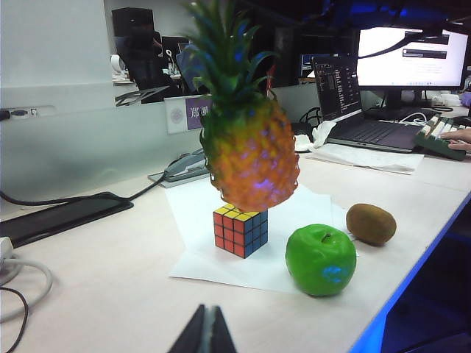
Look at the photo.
<question>Does the kiwi come after or before the image centre in a left-to-right scan?</question>
<answer>after</answer>
<question>When swapping the kiwi and the multicoloured puzzle cube seen at (x=241, y=230), which object travels toward the right of the frame: the multicoloured puzzle cube seen at (x=241, y=230) or the kiwi?</question>
<answer>the multicoloured puzzle cube</answer>
